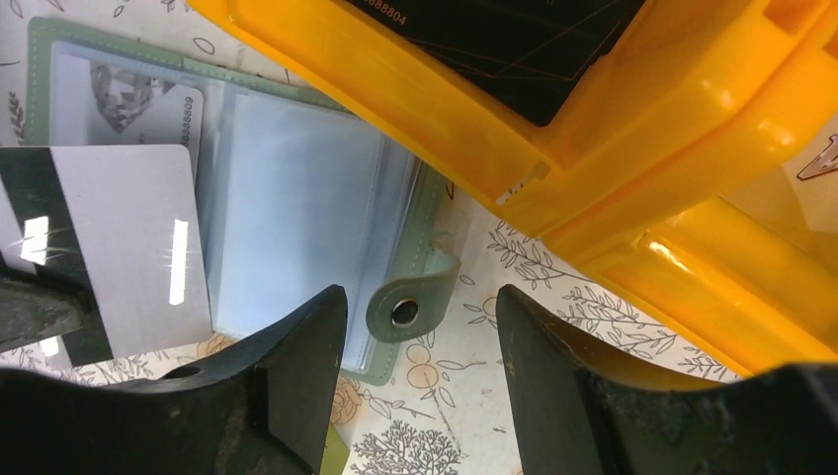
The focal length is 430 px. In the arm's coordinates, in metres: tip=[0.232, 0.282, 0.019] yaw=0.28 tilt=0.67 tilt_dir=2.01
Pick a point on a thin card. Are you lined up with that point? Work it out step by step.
Thin card: pixel (118, 106)
Spot straight below the gripper: (420, 294)
Gap right in the image ≈ -0.116 m
Gap up in the image ≈ 0.068 m
Image right, in the arm's axes = (cos(yaw), sin(yaw)) = (cos(0.28), sin(0.28)) = (0.961, 0.276)
Image up, in the arm's axes = (-sin(yaw), cos(yaw)) = (-0.276, 0.961)
Move = gap right · image right + gap up · image up = -0.116 · (0.961, 0.276) + 0.068 · (-0.276, 0.961) = (-0.130, 0.033) m
Target = tip + move = (0.232, 0.282) + (-0.130, 0.033) = (0.102, 0.315) m
Length of the move = √((-0.130)² + 0.033²) = 0.134 m
Lined up (within 0.02 m)? 0.134 ≥ 0.02, so no
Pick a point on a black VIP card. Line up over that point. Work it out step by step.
Black VIP card: pixel (522, 47)
Spot straight below the gripper: (420, 294)
Gap right in the image ≈ 0.032 m
Gap up in the image ≈ 0.081 m
Image right, in the arm's axes = (cos(yaw), sin(yaw)) = (cos(0.28), sin(0.28)) = (0.961, 0.276)
Image up, in the arm's axes = (-sin(yaw), cos(yaw)) = (-0.276, 0.961)
Move = gap right · image right + gap up · image up = 0.032 · (0.961, 0.276) + 0.081 · (-0.276, 0.961) = (0.008, 0.087) m
Target = tip + move = (0.232, 0.282) + (0.008, 0.087) = (0.240, 0.369) m
Length of the move = √(0.008² + 0.087²) = 0.087 m
Lined up to begin with (within 0.02 m)? 0.087 ≥ 0.02, so no
